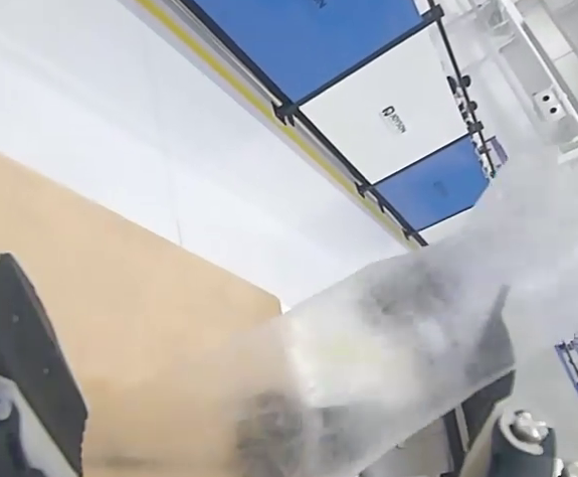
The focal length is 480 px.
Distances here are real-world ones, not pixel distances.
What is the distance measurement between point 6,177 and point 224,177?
6.604 feet

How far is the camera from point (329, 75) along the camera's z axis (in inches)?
117.57

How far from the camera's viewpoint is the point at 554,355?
0.100m

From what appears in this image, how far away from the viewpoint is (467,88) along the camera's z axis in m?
3.362

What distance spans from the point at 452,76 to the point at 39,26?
258.0cm

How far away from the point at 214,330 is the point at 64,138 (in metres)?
1.306

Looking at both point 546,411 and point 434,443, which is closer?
point 546,411

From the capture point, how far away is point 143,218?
154.2cm

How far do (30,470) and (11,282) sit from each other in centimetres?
4.4

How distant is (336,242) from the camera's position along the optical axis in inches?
123.75

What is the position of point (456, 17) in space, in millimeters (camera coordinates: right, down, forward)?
(2028, -2677, 6034)

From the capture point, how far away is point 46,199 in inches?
7.99

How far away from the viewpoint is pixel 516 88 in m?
6.111

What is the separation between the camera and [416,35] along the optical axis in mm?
2893

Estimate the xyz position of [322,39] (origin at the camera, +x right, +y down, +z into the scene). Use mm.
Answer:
(183, -1106, 2745)

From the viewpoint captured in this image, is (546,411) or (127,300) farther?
(127,300)

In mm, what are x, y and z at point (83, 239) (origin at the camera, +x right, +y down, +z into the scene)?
(-93, 0, 213)

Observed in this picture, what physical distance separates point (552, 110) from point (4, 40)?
20.638 feet

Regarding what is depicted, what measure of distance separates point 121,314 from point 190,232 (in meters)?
1.552

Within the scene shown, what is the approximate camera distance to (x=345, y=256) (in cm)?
320.6
